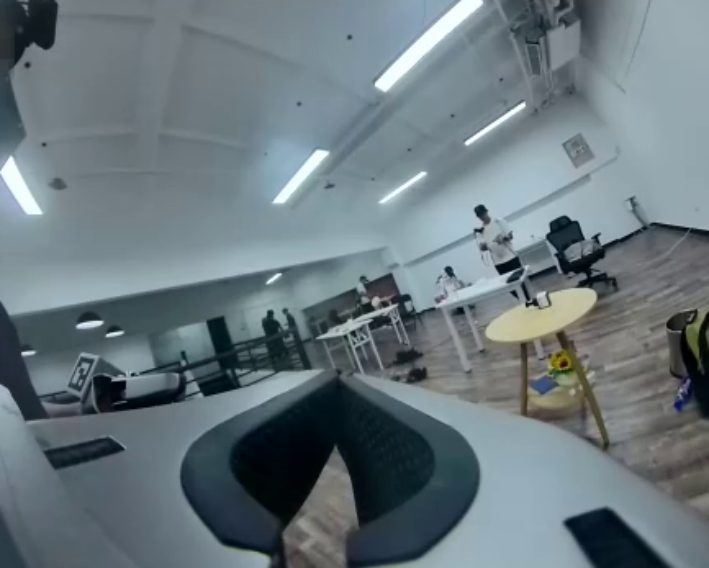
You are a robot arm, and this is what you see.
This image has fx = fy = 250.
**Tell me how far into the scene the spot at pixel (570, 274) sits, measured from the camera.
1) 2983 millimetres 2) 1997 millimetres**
1

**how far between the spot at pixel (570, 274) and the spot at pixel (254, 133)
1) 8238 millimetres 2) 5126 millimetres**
2

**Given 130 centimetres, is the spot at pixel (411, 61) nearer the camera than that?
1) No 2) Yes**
1

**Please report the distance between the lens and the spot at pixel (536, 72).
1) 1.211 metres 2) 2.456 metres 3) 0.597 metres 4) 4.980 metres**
2

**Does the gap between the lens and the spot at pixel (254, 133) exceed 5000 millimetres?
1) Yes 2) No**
2

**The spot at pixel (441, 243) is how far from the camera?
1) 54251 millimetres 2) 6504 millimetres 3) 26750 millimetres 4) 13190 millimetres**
2

